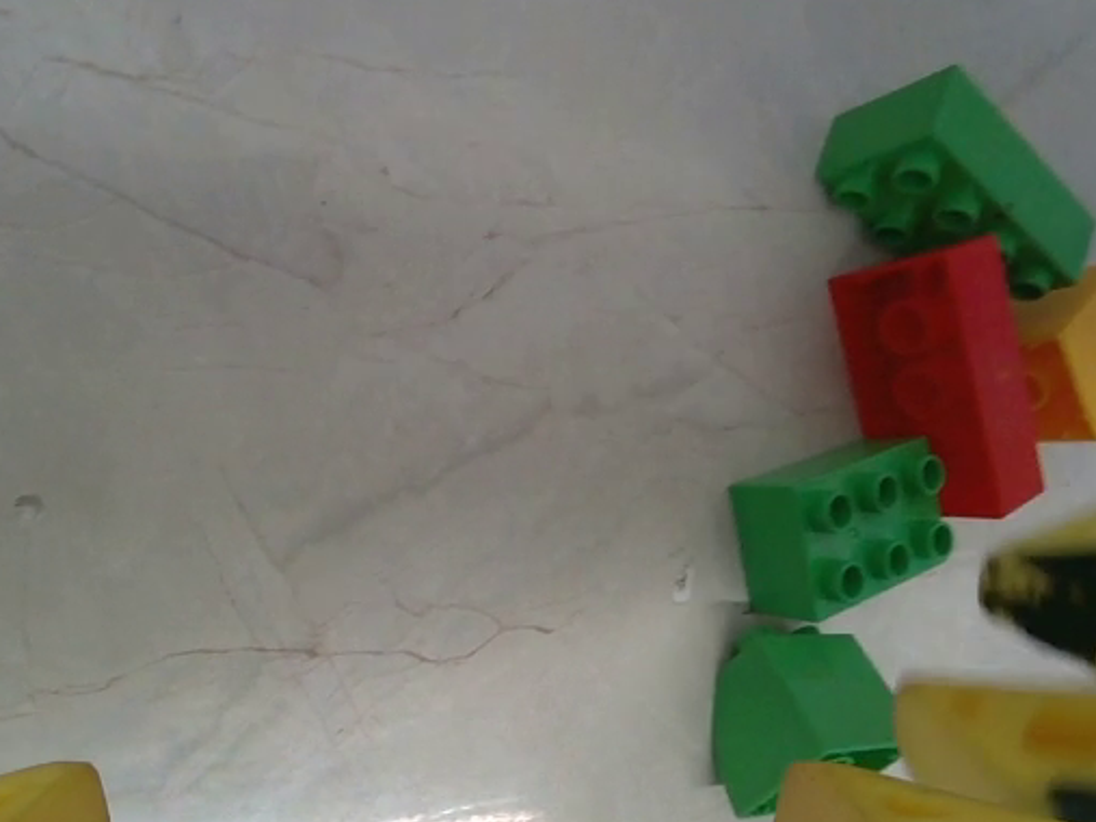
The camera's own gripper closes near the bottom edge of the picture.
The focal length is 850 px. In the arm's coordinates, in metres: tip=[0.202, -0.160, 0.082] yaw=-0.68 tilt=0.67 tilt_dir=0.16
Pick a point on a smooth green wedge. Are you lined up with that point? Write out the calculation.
Smooth green wedge: at (800, 714)
Spot straight below the gripper: (264, 696)
Gap right in the image ~ 0.106 m
Gap up in the image ~ -0.011 m
Image right, in the arm's axes = (cos(yaw), sin(yaw)) = (cos(-0.68), sin(-0.68)) = (0.778, -0.629)
Image up, in the arm's axes = (-sin(yaw), cos(yaw)) = (0.629, 0.778)
Move = gap right * image right + gap up * image up = 0.106 * (0.778, -0.629) + (-0.011) * (0.629, 0.778) = (0.076, -0.075) m
New position = tip + move = (0.202, -0.160) + (0.076, -0.075) = (0.278, -0.235) m
Length of the move = sqrt(0.076**2 + (-0.075)**2) = 0.107 m
Lined up (within 0.02 m)? 0.107 >= 0.02, so no
